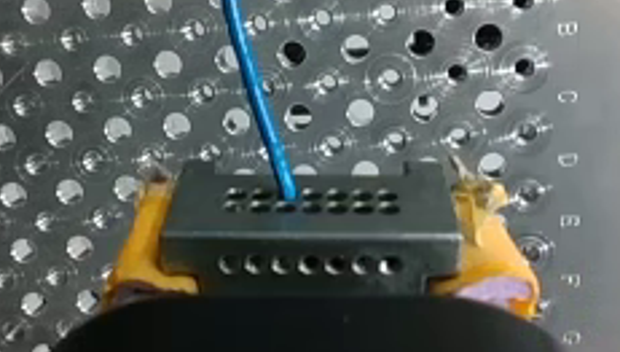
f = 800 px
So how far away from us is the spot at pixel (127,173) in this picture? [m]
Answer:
Its depth is about 0.268 meters.
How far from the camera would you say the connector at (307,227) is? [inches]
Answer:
Its depth is about 4.9 inches.
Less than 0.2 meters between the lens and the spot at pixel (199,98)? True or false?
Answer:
False.
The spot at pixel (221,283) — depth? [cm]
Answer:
About 12.6 centimeters from the camera.
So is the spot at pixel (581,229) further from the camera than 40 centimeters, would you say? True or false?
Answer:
False.
